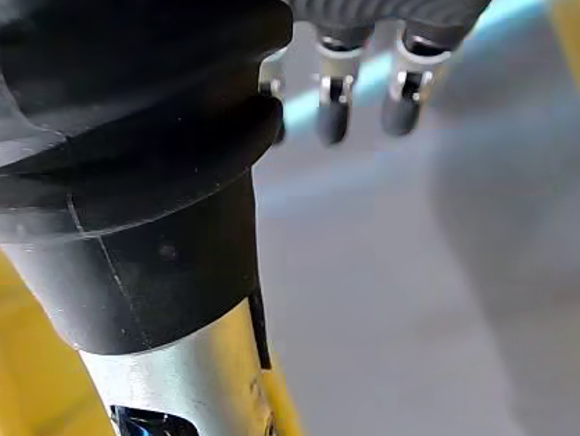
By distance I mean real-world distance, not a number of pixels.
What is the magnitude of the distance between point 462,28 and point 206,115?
0.09 meters

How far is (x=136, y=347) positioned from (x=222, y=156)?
0.155ft

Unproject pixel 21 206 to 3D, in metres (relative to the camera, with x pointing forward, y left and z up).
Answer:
(0.062, 0.041, 0.002)

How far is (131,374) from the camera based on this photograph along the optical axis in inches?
3.64

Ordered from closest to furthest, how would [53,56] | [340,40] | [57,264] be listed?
1. [53,56]
2. [57,264]
3. [340,40]

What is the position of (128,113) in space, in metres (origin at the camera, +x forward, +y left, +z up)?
(0.059, 0.023, 0.015)

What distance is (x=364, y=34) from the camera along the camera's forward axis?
15.1 centimetres

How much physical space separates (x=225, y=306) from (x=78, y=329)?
3.0cm

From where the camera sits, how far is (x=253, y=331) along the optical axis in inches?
4.17

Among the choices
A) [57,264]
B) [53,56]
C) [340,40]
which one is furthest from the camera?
[340,40]

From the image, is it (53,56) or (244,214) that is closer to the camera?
(53,56)

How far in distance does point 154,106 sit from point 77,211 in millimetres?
20

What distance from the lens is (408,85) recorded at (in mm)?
168

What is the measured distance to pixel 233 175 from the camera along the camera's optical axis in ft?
0.24

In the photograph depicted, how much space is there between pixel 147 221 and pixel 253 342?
5.1cm

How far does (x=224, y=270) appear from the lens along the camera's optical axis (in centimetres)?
9.1

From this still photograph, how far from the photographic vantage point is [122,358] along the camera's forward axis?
9.0 centimetres

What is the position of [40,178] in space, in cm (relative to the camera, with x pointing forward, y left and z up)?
(6.3, 3.8, 0.6)

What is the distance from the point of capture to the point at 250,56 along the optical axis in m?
0.07

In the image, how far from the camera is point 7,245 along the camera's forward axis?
0.08m

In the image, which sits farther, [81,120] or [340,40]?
[340,40]

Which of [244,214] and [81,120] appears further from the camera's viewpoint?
[244,214]
